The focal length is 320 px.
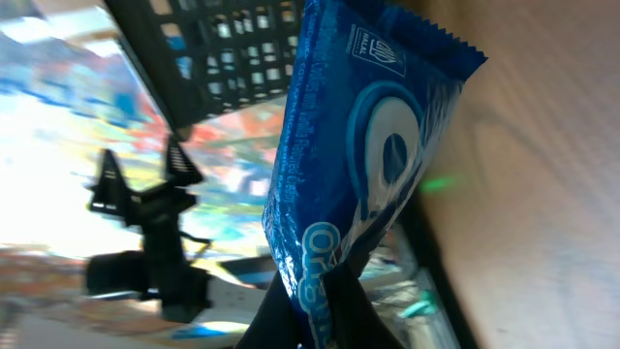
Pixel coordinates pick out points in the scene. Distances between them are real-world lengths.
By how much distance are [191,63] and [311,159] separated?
29.5cm

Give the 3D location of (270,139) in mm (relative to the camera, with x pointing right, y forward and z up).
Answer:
(-136, 1175, 127)

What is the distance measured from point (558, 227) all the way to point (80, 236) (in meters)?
1.871

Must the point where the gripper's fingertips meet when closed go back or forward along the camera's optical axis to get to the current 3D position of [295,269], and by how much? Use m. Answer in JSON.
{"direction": "back", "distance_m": 0.020}

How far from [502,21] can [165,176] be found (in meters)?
0.430

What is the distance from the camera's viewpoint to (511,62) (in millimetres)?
193

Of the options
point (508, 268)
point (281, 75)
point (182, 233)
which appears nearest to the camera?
point (508, 268)

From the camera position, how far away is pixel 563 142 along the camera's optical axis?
0.168 meters

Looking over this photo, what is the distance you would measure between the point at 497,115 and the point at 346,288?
0.656 ft

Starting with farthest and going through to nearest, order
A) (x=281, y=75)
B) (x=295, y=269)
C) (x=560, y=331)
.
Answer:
(x=281, y=75)
(x=560, y=331)
(x=295, y=269)

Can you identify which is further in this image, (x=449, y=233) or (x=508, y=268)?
(x=449, y=233)

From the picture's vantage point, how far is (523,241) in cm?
21.2

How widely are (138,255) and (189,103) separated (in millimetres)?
230

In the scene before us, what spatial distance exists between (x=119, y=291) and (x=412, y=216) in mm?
396

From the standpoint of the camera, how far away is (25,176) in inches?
43.86

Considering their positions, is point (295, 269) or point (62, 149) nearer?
point (295, 269)

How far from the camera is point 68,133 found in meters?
0.987

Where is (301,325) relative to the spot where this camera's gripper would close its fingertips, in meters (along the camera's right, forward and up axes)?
(-0.001, -0.032, 0.005)

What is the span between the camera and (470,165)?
25.9 cm

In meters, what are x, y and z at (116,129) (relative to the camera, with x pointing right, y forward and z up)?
(-0.614, 1.007, 0.141)

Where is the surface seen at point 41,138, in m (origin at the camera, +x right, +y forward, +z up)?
(-0.839, 0.982, 0.111)

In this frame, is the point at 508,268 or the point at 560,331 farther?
the point at 508,268

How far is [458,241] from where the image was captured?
30.1 centimetres

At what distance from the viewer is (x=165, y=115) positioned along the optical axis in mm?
359

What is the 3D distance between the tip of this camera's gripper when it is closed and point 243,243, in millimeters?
1983

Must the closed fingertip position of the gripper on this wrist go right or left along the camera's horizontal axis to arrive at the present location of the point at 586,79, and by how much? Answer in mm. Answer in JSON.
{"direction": "right", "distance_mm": 135}

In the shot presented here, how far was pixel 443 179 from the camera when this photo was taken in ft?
1.015
